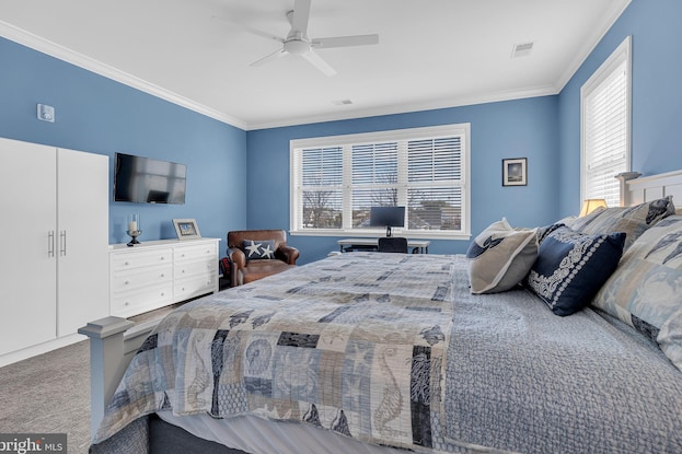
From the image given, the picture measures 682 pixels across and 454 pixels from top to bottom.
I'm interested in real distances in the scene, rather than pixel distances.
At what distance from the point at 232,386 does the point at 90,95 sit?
3807mm

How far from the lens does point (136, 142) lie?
399 centimetres

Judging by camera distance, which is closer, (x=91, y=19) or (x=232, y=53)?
(x=91, y=19)

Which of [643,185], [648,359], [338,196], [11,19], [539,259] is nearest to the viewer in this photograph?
[648,359]

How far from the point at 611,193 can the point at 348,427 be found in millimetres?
3207

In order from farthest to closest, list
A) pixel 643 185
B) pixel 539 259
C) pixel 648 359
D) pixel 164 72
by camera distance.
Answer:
pixel 164 72
pixel 643 185
pixel 539 259
pixel 648 359

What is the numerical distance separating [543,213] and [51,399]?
5.10m

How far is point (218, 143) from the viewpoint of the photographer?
5.29m

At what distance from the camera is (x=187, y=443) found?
1140 millimetres

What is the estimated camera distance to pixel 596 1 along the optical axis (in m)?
2.50

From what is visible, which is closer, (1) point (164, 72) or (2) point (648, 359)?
(2) point (648, 359)

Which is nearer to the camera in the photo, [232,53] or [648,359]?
[648,359]

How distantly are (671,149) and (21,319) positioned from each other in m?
4.65

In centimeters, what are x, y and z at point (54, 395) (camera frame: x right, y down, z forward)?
(-180, 106, 212)

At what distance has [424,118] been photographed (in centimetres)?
483

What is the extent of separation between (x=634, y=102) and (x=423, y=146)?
2.71 metres

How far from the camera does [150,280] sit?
3734 millimetres

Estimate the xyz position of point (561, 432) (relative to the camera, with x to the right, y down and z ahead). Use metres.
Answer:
(0.47, 0.44, 0.72)

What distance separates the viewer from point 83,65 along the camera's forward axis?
3380 mm

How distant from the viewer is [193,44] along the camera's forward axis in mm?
3110

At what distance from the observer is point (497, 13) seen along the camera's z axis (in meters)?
2.64

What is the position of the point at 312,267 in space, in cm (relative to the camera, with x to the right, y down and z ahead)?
(-19, 28, 229)

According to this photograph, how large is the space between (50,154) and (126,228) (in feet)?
4.12
